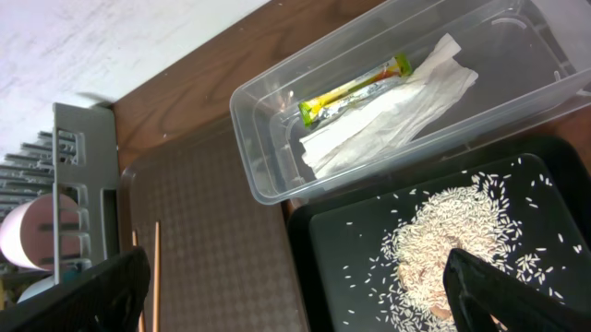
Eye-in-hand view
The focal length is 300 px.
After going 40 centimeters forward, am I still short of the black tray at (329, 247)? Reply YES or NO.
NO

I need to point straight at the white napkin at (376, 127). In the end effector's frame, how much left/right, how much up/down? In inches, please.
Right: 3.7 inches and down: 1.3 inches

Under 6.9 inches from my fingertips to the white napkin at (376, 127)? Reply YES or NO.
NO

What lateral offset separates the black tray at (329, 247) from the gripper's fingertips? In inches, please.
Right: 1.6 inches

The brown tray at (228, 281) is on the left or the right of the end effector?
Left

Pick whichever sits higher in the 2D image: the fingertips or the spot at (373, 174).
The spot at (373, 174)

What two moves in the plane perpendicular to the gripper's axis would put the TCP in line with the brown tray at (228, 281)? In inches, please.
Left: 3.5 inches and down: 9.3 inches

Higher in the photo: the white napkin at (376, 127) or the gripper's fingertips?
The white napkin at (376, 127)

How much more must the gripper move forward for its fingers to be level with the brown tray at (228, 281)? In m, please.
0.226 meters

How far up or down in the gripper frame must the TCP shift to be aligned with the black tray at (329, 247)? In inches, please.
Down: 6.5 inches

